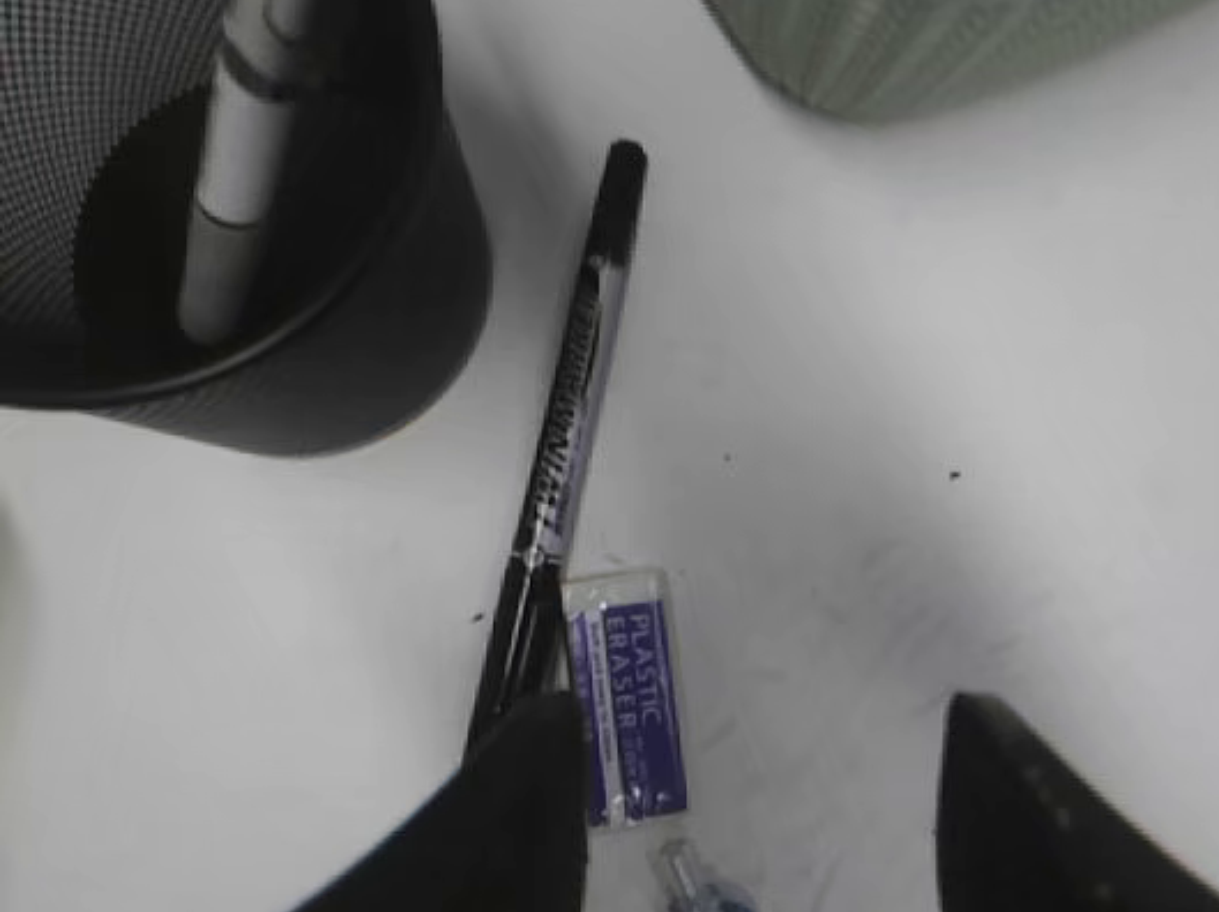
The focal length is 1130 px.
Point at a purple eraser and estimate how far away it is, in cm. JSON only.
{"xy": [627, 694], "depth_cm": 22.5}
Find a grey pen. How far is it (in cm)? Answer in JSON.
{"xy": [233, 169], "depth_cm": 16.4}
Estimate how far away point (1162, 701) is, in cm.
25.0
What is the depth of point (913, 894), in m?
0.240
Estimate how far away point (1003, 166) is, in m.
0.254
